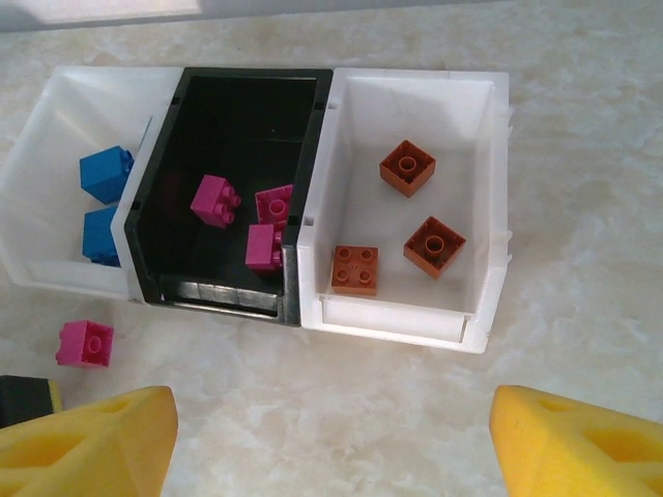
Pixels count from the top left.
If the photo were rotated 180 degrees, which side of the orange-brown brick located at <355, 263> would the pink brick located at <86, 341> be on, right or left? Right.
Using pixel coordinates with the origin at the top-left corner, does the orange-brown brick located at <355, 263> have a smaller x value than the blue brick located at <105, 170>? No.
To put the pink brick located at <86, 341> dead centre, is aiming the camera a bit more to the left the correct fix? Yes.
